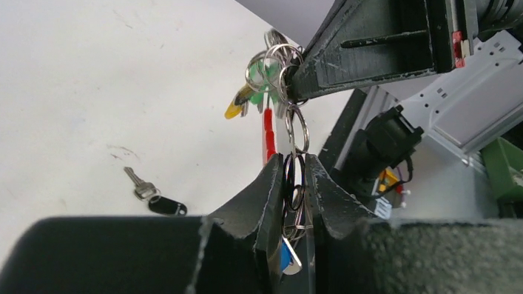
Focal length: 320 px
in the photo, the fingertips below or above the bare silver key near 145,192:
Above.
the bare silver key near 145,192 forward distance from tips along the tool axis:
10.7cm.
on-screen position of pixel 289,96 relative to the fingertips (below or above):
Above.
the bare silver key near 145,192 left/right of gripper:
Left.
